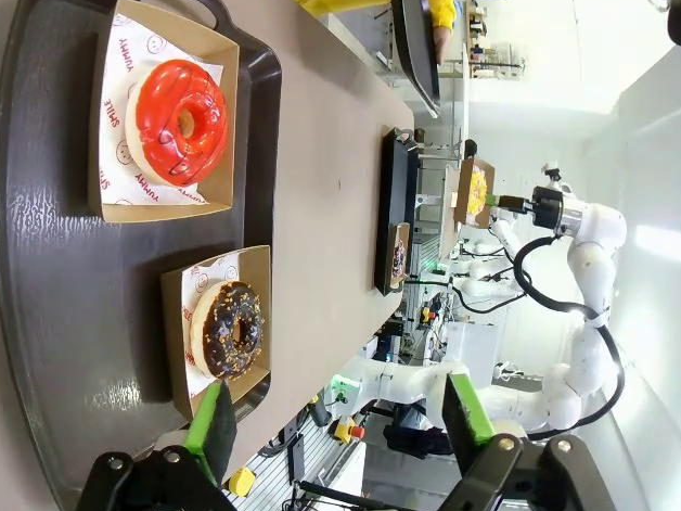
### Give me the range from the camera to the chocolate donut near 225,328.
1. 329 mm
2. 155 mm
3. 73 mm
1

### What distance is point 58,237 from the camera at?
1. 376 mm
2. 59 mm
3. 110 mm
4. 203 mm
4

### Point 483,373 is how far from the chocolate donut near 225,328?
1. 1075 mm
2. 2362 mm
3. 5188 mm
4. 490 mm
2

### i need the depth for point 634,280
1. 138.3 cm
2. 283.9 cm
2

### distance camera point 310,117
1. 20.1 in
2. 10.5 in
1

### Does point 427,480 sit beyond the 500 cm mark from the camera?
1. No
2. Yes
1

